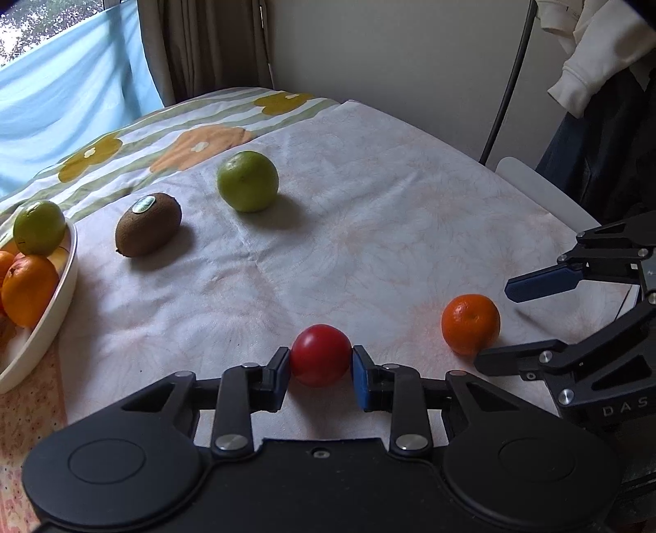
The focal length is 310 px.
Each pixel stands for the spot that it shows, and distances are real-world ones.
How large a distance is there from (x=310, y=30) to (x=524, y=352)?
1286mm

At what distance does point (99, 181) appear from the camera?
65.2cm

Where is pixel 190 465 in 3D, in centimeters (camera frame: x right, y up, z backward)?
(-2.6, -3.6, -5.0)

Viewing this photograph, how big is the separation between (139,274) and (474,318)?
0.235 metres

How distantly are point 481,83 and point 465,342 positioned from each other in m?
0.790

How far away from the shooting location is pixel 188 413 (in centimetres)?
7.8

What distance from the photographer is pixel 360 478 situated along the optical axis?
51mm

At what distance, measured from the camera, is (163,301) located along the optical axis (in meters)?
0.194

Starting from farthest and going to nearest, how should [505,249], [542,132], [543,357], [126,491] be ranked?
[542,132] > [505,249] > [543,357] > [126,491]

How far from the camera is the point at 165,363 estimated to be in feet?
0.543

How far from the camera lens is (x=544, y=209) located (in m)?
0.249

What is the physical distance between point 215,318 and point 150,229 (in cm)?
9.6

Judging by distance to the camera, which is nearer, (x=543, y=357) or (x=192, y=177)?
(x=543, y=357)

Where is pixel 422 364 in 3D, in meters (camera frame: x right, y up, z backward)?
(0.059, -0.046, -0.168)

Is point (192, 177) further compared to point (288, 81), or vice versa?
point (288, 81)

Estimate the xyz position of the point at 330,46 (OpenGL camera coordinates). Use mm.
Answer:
(33, 887, -878)

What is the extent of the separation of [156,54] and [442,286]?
4.804 feet

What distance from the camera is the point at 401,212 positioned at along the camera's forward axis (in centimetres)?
25.3

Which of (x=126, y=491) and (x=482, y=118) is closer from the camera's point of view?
(x=126, y=491)

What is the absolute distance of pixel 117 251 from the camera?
0.683 feet

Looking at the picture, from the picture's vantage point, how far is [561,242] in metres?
0.221

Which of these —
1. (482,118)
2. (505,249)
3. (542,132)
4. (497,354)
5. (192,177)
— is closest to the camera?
(497,354)

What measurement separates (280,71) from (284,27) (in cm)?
23.8
